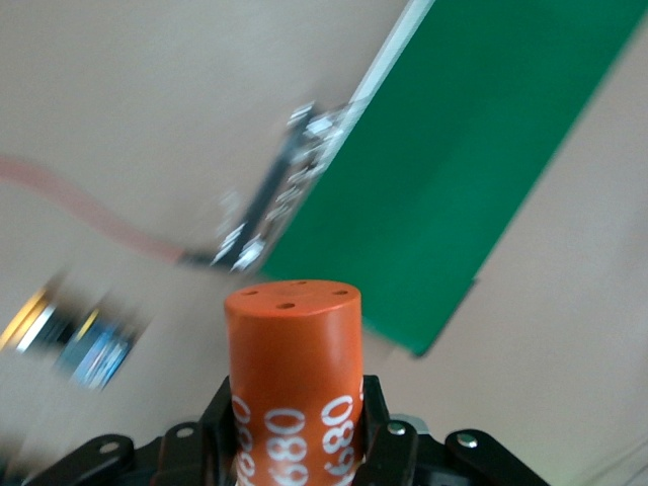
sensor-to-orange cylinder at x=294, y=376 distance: 11.5 cm
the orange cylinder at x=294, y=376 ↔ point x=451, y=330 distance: 32.1 cm
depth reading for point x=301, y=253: 27.1 cm
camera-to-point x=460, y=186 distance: 28.6 cm
